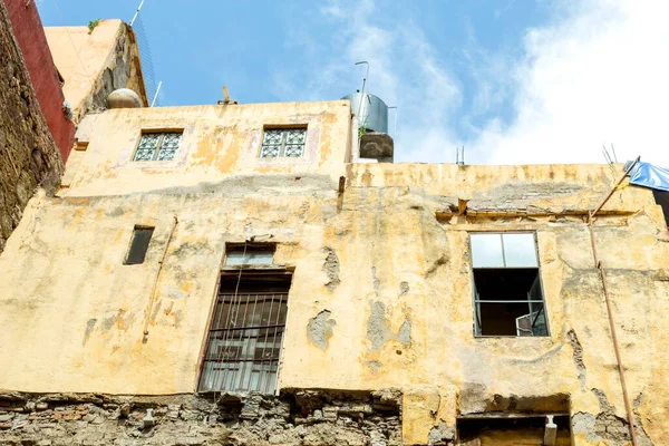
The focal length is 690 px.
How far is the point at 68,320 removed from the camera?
969 centimetres

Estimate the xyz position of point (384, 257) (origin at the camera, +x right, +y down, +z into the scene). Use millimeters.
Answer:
(713, 488, 9891)

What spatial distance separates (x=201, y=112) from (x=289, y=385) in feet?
19.4

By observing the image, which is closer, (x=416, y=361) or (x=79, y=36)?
(x=416, y=361)

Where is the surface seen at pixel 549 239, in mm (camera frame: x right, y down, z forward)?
(3146, 237, 10094)

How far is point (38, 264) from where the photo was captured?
409 inches

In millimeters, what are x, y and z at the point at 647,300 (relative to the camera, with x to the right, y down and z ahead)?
(4205, 1042, 9258)

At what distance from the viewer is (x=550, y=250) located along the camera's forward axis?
997 centimetres

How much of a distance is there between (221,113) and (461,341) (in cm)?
613

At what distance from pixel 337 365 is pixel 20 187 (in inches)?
236

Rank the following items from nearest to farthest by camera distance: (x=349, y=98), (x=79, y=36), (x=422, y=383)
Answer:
(x=422, y=383) → (x=79, y=36) → (x=349, y=98)

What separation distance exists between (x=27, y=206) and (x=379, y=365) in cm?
637

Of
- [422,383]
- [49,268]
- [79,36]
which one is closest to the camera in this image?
[422,383]

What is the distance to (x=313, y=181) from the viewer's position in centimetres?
1118

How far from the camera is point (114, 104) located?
13.5 meters

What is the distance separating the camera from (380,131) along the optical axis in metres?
18.8

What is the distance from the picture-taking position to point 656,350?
878 cm

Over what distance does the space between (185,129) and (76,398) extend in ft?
17.3

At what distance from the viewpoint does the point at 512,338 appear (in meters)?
9.06

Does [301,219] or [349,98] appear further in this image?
[349,98]

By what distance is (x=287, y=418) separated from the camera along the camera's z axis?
27.6 ft

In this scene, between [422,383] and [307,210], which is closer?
[422,383]

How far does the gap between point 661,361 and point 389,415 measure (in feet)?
11.5
